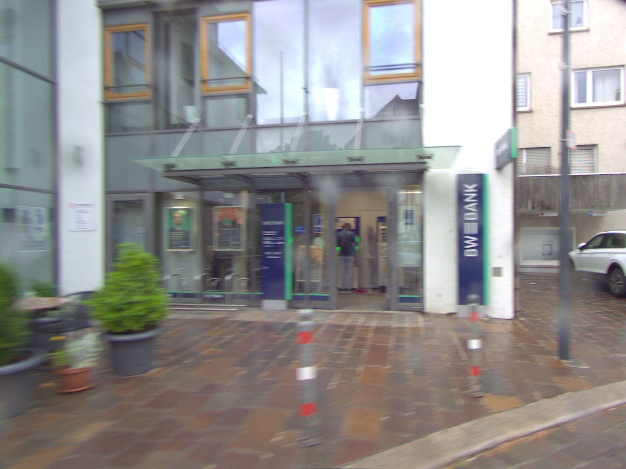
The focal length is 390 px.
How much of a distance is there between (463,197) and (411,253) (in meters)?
1.34

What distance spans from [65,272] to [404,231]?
7172 mm

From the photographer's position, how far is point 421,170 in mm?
6910

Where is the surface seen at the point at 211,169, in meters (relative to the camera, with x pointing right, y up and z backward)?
(-1.67, 1.03, -6.54)

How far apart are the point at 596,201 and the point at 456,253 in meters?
8.70

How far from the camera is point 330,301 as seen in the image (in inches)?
288

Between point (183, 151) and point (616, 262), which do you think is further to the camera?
point (616, 262)

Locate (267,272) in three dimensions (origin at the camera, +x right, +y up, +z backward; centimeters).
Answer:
(-84, -69, -730)

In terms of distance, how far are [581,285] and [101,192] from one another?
39.3ft

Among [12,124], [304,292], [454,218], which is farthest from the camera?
[12,124]

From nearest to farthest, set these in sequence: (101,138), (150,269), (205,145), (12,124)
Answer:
(150,269) → (205,145) → (101,138) → (12,124)

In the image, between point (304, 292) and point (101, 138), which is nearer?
point (304, 292)

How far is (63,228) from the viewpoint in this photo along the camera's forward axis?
28.4 feet

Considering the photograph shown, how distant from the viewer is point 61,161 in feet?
28.3

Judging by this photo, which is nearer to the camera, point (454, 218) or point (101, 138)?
point (454, 218)

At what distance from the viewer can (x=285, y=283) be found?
288 inches

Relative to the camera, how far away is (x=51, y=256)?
28.5 feet

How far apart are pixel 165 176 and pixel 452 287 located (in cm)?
602

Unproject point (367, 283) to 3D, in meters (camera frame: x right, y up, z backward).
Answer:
(1.43, -1.21, -9.88)

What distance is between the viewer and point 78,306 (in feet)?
27.8

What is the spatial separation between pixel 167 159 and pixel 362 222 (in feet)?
17.7

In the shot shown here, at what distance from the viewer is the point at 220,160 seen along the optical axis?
6610 mm

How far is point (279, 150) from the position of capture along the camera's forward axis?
630cm
